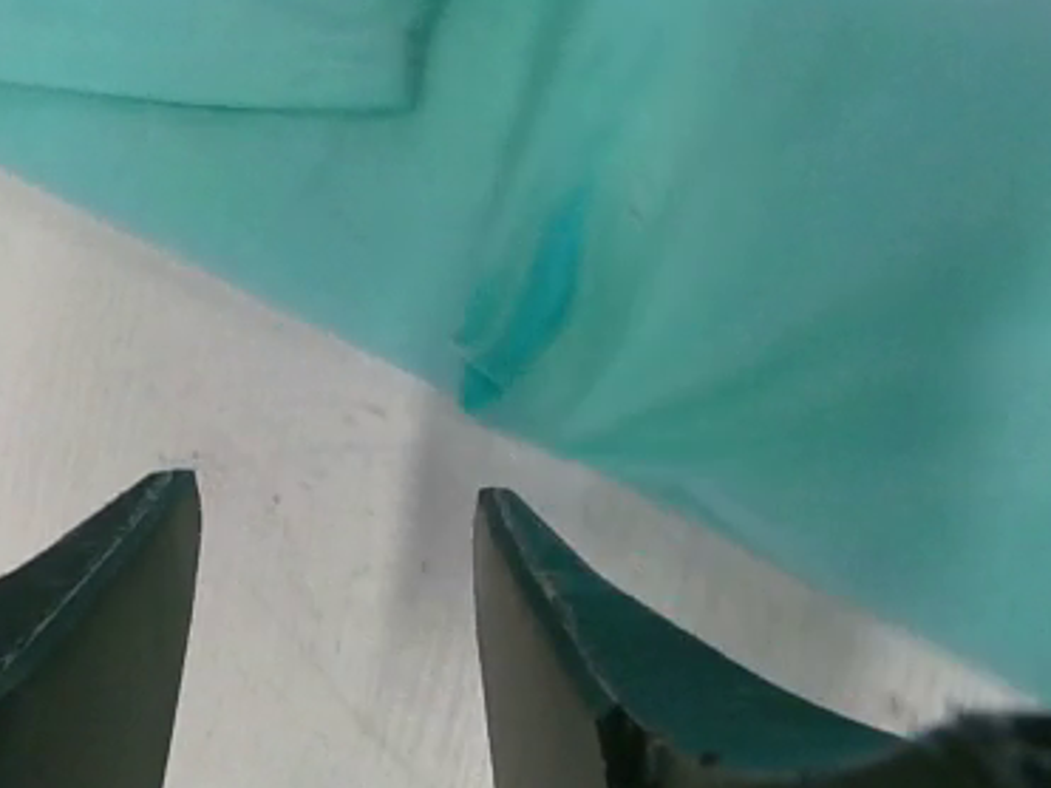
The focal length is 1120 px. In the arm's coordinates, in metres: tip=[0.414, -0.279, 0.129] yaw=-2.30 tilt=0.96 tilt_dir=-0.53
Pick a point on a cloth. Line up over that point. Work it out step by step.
Cloth: at (743, 83)
Going straight down, the gripper lands at: (484, 476)
Gap right in the image ≈ 0.057 m
Gap up in the image ≈ 0.087 m
Image right, in the arm's axes = (cos(yaw), sin(yaw)) = (cos(-2.30), sin(-2.30)) = (-0.666, -0.746)
Image up, in the arm's axes = (-sin(yaw), cos(yaw)) = (0.746, -0.666)
Move = gap right × image right + gap up × image up = 0.057 × (-0.666, -0.746) + 0.087 × (0.746, -0.666) = (0.027, -0.100) m
Target = tip + move = (0.414, -0.279) + (0.027, -0.100) = (0.441, -0.379) m
Distance to move = √(0.027² + (-0.100)²) = 0.104 m
Lined up already (within 0.02 m)? 0.104 ≥ 0.02, so no
